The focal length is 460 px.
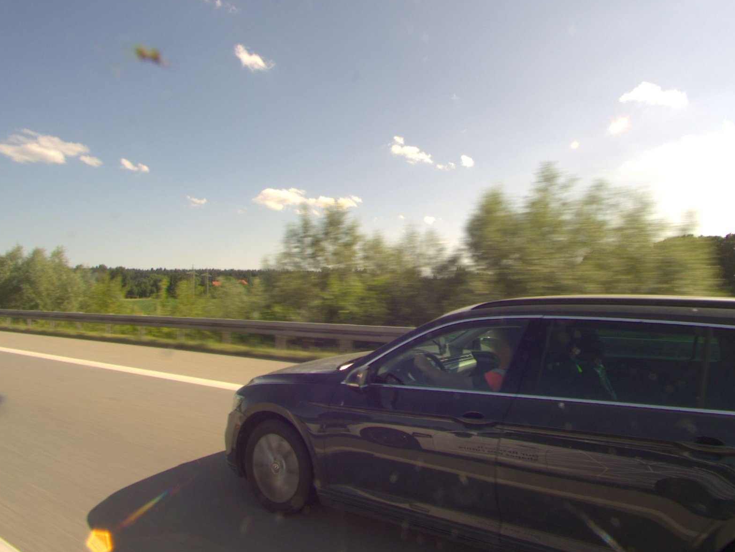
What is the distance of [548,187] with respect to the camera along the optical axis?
563 inches

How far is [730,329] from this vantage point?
1.86 metres

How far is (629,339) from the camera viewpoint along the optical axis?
2066mm

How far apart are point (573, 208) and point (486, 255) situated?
399cm

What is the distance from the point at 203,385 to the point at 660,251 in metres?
12.0

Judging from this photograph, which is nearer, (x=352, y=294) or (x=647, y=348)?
(x=647, y=348)

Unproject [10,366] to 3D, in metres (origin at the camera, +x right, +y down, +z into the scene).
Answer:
(-6.93, 1.71, 9.40)

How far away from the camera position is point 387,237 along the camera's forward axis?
16.4 metres

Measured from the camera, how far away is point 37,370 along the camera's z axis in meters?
8.96

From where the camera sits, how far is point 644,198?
41.9 feet

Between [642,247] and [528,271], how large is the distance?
290 centimetres

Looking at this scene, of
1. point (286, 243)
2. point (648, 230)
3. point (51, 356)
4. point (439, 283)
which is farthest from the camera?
point (286, 243)

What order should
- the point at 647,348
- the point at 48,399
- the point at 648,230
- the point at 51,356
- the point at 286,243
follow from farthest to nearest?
the point at 286,243
the point at 648,230
the point at 51,356
the point at 48,399
the point at 647,348

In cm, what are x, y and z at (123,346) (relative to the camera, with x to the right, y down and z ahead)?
(-632, 177, 1234)

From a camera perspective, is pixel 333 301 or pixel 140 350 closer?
pixel 140 350

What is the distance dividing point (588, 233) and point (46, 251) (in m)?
39.7

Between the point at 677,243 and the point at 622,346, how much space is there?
11063mm

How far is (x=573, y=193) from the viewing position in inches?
566

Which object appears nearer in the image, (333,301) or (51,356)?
(51,356)

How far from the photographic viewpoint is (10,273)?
33926 mm

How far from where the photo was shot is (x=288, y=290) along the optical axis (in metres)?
18.7

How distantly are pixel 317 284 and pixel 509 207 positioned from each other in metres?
8.60

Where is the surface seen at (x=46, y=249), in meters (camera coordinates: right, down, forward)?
(-24.81, -1.98, 37.45)
